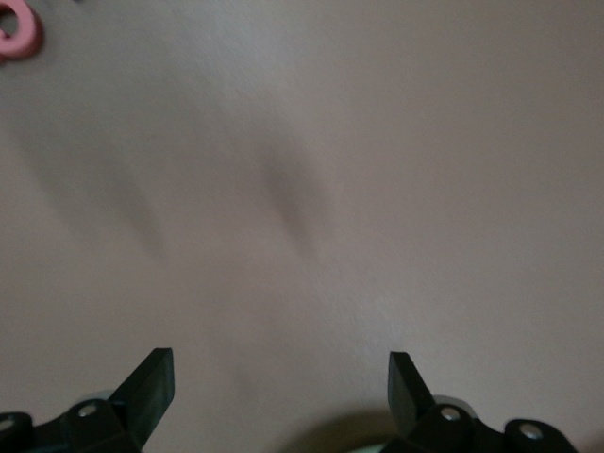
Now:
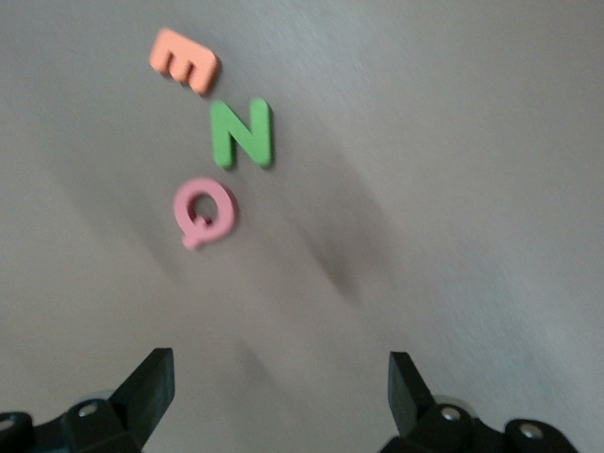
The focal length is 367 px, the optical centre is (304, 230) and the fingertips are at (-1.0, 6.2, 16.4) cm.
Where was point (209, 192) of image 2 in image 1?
[11, 4]
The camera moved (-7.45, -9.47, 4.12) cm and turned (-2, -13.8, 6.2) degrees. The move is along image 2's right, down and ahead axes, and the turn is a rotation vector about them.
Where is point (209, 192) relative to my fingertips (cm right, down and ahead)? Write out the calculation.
In image 1: (11, 4)
Lens distortion: small
Without the rotation = (11, 4) rotated by (2, 13.8, -6.2) degrees = (111, 46)
Parallax in y = 46 - 192 = -146 px
Pixels from centre = 46 - 230 = -184 px
Depth = (focal length × move down - pixels from centre × move ahead) / parallax = (367 × (-9.47) - (-184) × 4.12) / (-146) = (-3475.49 - (-758.08)) / (-146) = -2717.41 / (-146) = 18.6 cm
Right of the camera = (x - centre x) × depth / focal length = (209 - 304) × 18.6 / 367 = -4.8 cm
Down from the camera = (y - centre y) × depth / focal length = (192 - 230) × 18.6 / 367 = -1.9 cm
Offset = (right, down, depth) - fingertips = (-4.8, -1.9, 18.6) - (-1.0, 6.2, 16.4) = (-3.8, -8.1, 2.2) cm
Between the fingers? no
